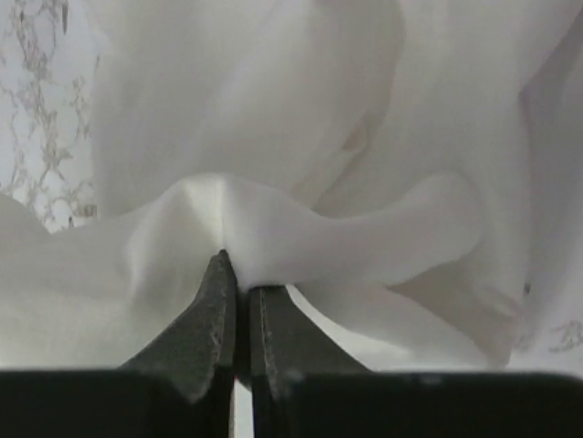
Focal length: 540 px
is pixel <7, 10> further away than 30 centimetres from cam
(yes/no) yes
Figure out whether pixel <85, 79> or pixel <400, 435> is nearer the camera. pixel <400, 435>
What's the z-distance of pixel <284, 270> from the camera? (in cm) 14 centimetres
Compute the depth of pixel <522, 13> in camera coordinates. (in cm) 23 centimetres
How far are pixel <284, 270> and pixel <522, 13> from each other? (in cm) 16 centimetres
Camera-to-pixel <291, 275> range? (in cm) 14 centimetres
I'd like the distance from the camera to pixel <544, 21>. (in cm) 22 centimetres
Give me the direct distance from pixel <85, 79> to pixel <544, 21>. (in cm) 28 centimetres
